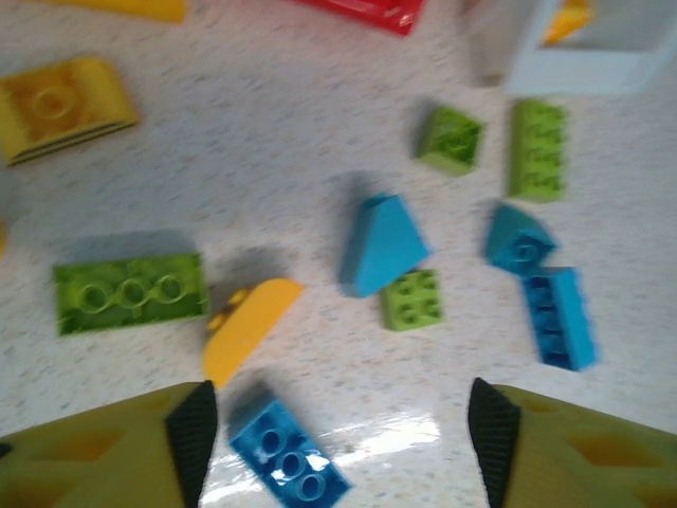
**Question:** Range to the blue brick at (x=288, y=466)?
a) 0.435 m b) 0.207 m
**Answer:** b

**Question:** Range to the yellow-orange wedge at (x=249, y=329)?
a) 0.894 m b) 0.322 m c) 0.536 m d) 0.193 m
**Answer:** d

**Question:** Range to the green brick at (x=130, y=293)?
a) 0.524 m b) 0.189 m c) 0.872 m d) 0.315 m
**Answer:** b

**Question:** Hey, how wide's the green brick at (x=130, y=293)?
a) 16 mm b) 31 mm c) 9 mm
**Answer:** b

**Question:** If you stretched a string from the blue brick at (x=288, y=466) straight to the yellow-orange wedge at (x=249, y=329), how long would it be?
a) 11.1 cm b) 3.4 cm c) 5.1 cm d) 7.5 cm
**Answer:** d

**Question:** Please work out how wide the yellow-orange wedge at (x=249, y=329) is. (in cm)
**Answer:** 2.4 cm.

